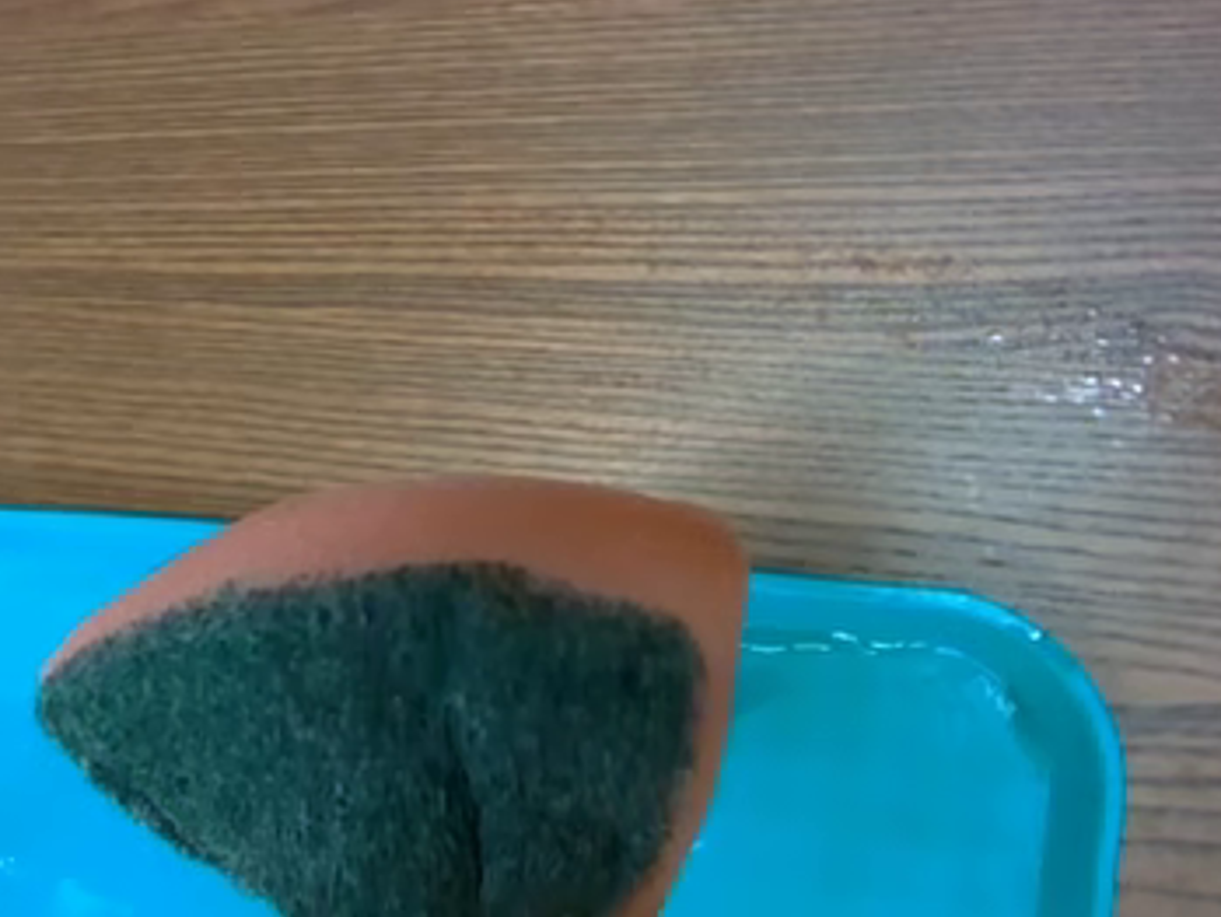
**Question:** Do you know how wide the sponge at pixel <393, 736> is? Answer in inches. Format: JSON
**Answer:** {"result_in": 1.4}

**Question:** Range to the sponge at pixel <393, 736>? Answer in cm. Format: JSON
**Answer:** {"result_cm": 8.2}

